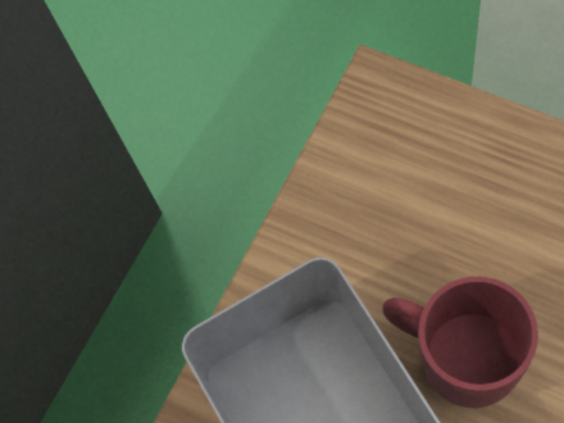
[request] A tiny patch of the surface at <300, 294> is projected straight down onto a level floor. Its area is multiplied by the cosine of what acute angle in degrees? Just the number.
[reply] 90
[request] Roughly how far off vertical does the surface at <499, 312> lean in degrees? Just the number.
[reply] 4
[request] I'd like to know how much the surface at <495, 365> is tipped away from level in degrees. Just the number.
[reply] 0
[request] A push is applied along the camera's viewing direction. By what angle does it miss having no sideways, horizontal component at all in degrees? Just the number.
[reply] 25
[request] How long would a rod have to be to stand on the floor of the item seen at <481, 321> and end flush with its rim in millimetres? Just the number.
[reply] 56
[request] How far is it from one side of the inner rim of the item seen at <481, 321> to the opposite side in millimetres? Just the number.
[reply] 65
